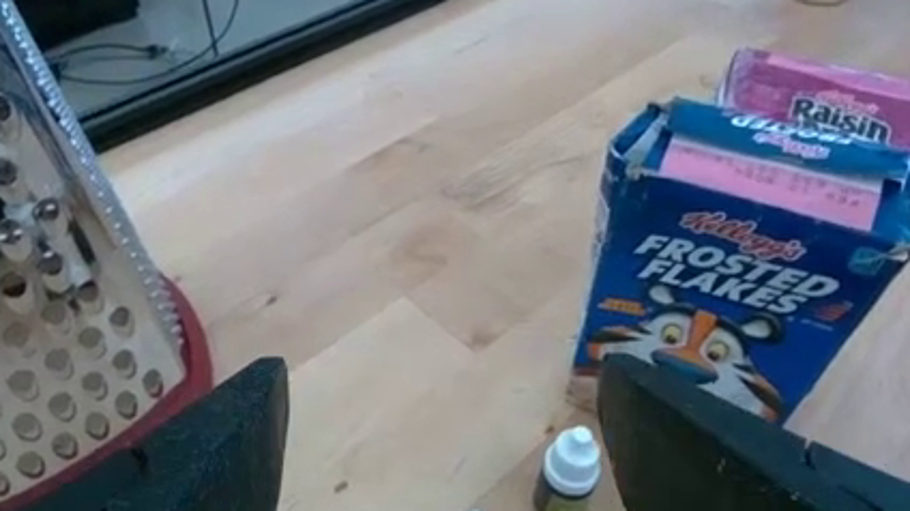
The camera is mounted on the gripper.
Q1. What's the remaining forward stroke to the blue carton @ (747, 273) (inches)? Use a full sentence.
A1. Along the gripper's pointing direction, the blue carton @ (747, 273) lies ahead of the fingertips by 3.5 in.

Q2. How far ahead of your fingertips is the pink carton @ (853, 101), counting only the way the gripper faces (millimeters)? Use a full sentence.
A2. Projected onto the approach axis, the distance from the fingertips to the pink carton @ (853, 101) comes to 123 mm.

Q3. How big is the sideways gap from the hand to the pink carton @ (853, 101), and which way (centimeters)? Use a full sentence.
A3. The lateral offset of the pink carton @ (853, 101) from the gripper fingertips is 13.9 cm to the right.

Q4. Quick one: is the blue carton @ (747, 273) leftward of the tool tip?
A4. No.

